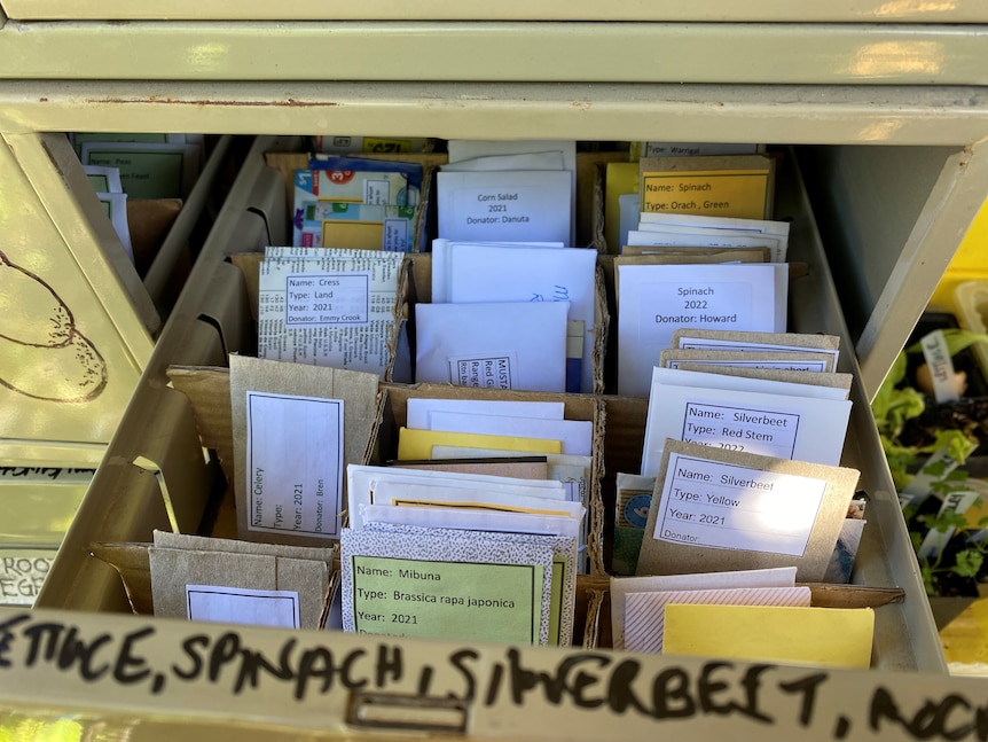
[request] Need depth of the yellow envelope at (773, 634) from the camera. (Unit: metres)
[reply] about 0.646 metres
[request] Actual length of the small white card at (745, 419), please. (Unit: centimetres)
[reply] about 11.7 centimetres
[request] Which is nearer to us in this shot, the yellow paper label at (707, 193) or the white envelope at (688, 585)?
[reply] the white envelope
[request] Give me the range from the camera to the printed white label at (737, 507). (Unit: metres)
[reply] about 0.695 metres
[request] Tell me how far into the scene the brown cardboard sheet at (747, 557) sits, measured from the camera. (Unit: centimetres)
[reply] about 70.8 centimetres
